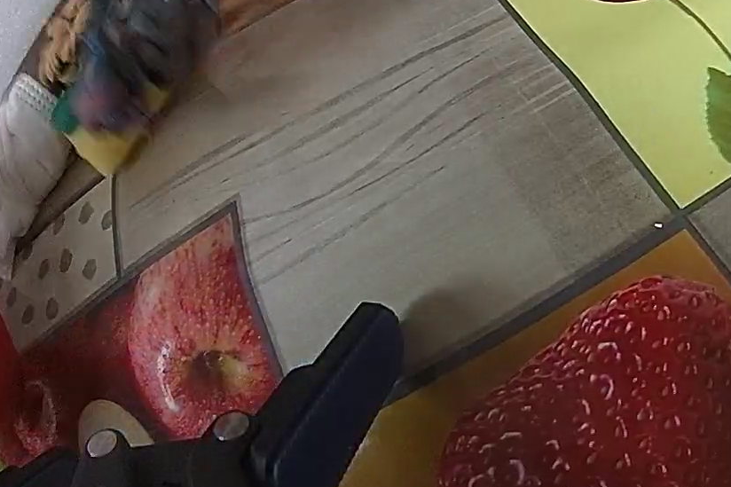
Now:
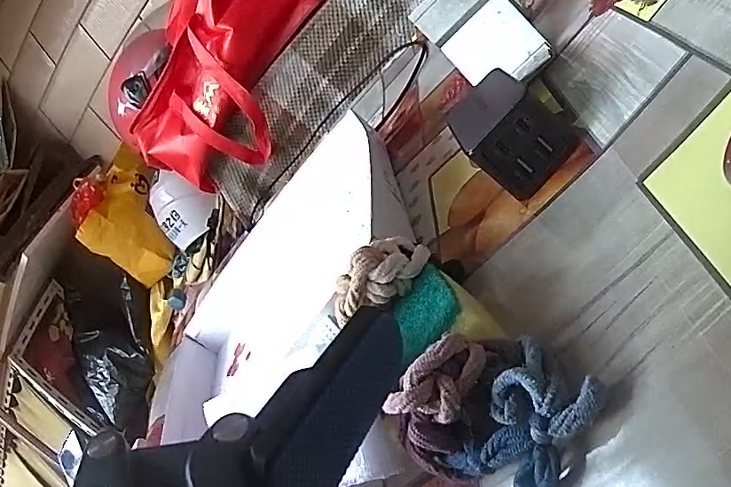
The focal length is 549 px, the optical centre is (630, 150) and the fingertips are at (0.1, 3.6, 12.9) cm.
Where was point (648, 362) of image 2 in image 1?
[472, 129]
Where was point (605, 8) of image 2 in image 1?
out of view
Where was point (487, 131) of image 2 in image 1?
out of view
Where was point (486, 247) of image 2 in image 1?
out of view
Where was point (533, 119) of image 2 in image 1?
out of view
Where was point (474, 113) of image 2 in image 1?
out of view
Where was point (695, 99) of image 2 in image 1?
out of view
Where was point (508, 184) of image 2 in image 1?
out of view
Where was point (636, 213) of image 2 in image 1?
out of view
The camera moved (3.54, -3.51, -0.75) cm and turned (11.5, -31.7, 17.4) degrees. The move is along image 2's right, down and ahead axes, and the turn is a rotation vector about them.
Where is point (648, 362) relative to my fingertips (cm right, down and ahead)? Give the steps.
In image 1: (472, 129)
Lens distortion: small
Without the rotation = (472, 129) rotated by (-11.5, 31.7, -17.4) degrees = (799, 243)
Shift in x = 799 - 648 = 151 px
Pixels from centre = 799 - 630 = 169 px
Depth = (focal length × move right - pixels from centre × move ahead) / shift = (549 × 3.54 - 169 × (-0.75)) / 151 = (1943.46 - (-126.75)) / 151 = 2070.21 / 151 = 13.7 cm
Right of the camera ≈ 0.5 cm
Down from the camera ≈ 5.6 cm
Offset = (right, down, depth) - fingertips = (0.5, 5.6, 13.7) - (0.1, 3.6, 12.9) = (0.4, 2.0, 0.8) cm
Between the fingers? no
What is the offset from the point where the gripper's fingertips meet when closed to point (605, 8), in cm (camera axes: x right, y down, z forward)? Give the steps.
In image 1: out of view, so can't triangulate
Depth ≈ 32.4 cm
Right of the camera ≈ -1.5 cm
Down from the camera ≈ -8.6 cm
Offset = (right, down, depth) - fingertips = (-1.5, -8.6, 32.4) - (0.1, 3.6, 12.9) = (-1.6, -12.2, 19.5) cm
Between the fingers? no
